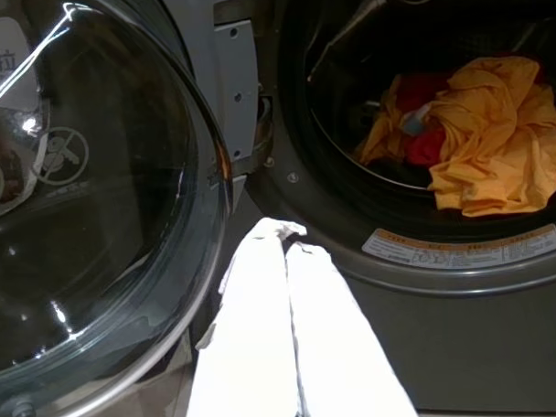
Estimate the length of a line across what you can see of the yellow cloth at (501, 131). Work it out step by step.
Real size ≈ 20.4 cm
Edge pixels: (498, 58), (506, 213)
Apparent size = √((506 - 498)² + (213 - 58)²) = 155 px
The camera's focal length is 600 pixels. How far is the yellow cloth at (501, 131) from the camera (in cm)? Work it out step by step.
Depth = focal length · real size / apparent size = 600 · 20.4 / 155 = 79.0 cm
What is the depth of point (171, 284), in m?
0.503
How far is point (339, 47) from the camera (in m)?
1.117
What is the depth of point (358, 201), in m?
0.759
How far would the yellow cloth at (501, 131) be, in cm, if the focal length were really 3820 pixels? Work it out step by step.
Depth = focal length · real size / apparent size = 3820 · 20.4 / 155 = 502.8 cm
